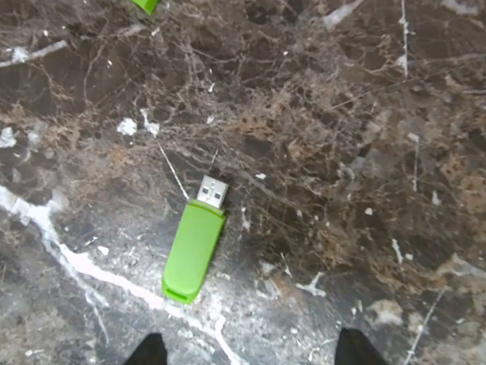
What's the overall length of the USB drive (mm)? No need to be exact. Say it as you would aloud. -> Fifty-five millimetres
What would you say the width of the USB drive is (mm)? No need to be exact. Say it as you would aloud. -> Eighteen millimetres
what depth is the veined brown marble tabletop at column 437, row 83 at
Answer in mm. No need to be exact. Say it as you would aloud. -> One hundred forty millimetres
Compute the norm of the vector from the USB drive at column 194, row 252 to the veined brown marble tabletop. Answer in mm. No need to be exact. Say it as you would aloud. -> One hundred twenty-nine millimetres
